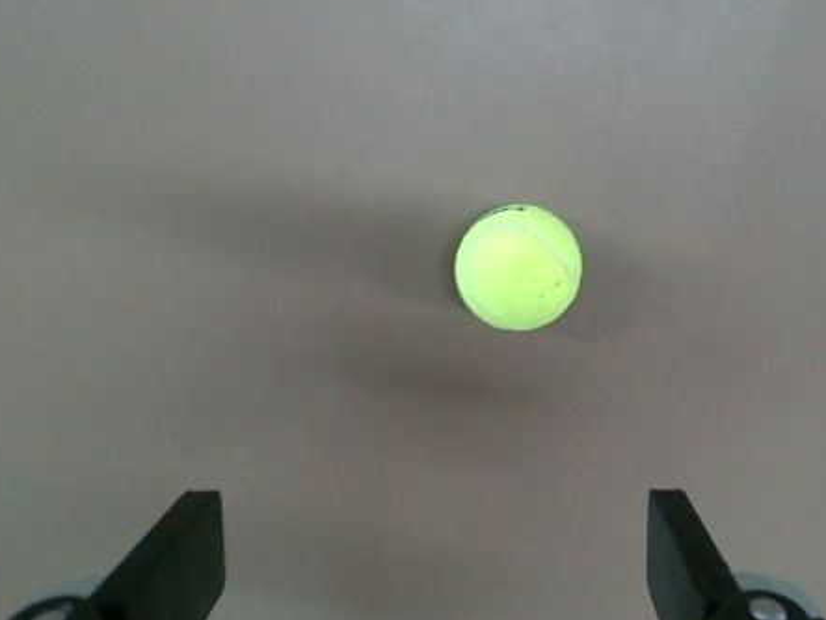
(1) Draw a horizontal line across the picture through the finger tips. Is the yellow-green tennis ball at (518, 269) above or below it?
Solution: Above
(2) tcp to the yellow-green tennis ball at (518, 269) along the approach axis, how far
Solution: 7.9 in
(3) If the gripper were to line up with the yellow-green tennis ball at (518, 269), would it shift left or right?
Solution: Right
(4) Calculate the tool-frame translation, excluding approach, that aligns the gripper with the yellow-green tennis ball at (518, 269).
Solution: 1.1 in right, 1.0 in up
